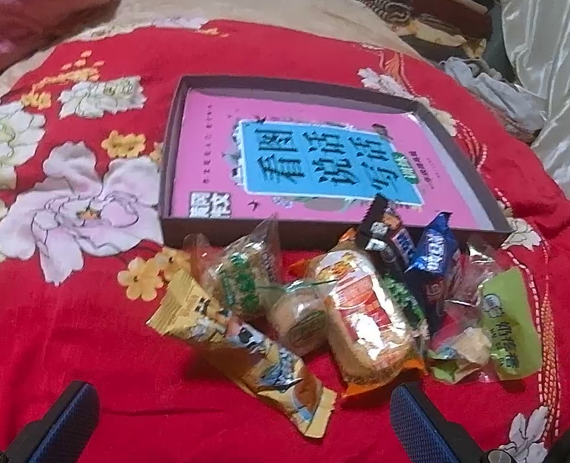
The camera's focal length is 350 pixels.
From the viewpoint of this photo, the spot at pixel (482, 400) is 19.8 cm away.
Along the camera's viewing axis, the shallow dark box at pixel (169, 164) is 26.1 cm out.
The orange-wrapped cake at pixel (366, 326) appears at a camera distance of 18.5 cm.
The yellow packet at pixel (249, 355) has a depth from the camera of 16.4 cm.
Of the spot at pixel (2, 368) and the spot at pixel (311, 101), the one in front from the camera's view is the spot at pixel (2, 368).
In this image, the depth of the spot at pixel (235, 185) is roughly 28.2 cm.
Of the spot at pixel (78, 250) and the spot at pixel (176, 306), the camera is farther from the spot at pixel (78, 250).
